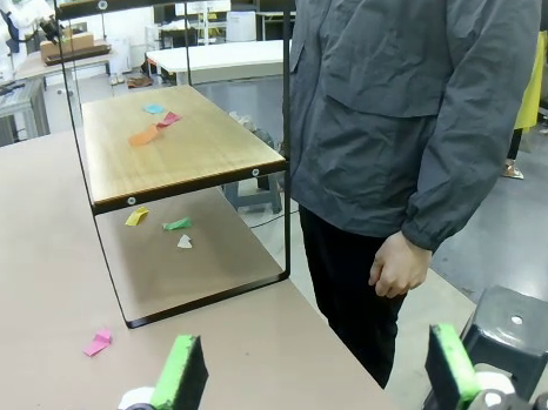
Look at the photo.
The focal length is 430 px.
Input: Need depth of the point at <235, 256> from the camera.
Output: 57.5 centimetres
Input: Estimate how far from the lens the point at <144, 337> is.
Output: 43.9 centimetres
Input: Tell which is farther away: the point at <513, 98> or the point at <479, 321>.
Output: The point at <479, 321>
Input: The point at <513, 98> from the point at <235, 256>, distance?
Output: 41.9 centimetres
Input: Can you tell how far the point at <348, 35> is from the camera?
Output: 56.1 centimetres
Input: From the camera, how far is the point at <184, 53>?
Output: 209.9 centimetres
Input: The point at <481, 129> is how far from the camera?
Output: 46.6 centimetres
